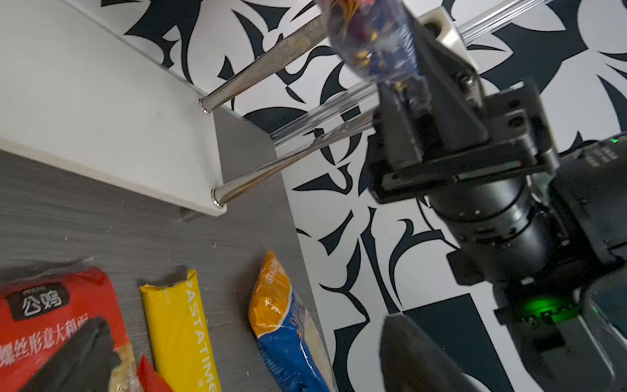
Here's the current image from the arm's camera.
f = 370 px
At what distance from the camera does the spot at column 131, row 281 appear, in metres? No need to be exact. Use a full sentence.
The camera is separated from the spot at column 131, row 281 by 0.42 m.

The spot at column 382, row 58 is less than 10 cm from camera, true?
No

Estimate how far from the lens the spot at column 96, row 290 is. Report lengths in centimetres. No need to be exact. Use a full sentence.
From the lens, the spot at column 96, row 290 is about 33 cm away.

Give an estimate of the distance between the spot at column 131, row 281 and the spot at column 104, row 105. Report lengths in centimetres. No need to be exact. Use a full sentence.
The distance from the spot at column 131, row 281 to the spot at column 104, row 105 is 20 cm.

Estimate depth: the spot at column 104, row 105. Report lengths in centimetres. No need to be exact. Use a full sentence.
The z-distance from the camera to the spot at column 104, row 105 is 38 cm.

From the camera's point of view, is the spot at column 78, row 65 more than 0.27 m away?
Yes

